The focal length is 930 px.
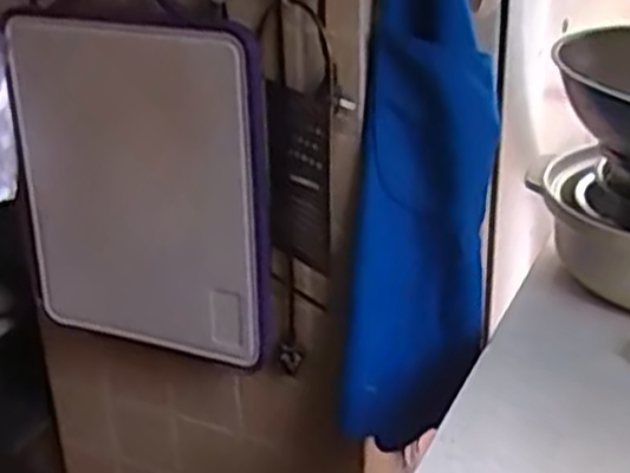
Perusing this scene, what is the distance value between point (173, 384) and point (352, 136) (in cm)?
45.5

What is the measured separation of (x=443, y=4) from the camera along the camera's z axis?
0.795m

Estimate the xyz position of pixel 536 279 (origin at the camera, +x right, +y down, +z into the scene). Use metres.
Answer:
(0.246, 0.048, 1.024)

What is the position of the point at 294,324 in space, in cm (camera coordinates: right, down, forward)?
(-2.2, 9.7, 101.8)

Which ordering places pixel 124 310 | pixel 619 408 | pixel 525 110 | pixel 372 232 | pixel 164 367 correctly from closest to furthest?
pixel 619 408
pixel 372 232
pixel 124 310
pixel 164 367
pixel 525 110

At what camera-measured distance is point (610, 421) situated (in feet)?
2.629

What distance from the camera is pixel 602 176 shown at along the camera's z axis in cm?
98.5

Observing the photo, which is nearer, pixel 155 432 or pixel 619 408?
pixel 619 408

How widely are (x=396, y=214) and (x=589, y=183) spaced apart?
25.3 cm

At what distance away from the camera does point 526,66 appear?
154.8 centimetres

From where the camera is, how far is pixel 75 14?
95.6 cm

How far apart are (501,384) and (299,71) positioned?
34.4cm

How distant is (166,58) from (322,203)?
0.213 metres

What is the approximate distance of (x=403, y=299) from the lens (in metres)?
0.941

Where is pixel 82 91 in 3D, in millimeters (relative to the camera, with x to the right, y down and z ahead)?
(-244, -152, 983)

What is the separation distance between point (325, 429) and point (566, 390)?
32.2 cm

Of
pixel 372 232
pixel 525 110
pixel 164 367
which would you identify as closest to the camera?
pixel 372 232

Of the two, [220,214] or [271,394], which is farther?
[271,394]

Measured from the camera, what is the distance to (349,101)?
863 mm

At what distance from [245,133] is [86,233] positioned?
25.1 cm

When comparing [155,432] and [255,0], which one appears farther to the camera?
[155,432]

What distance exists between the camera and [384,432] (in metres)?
1.013

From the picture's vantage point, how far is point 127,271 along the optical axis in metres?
1.045
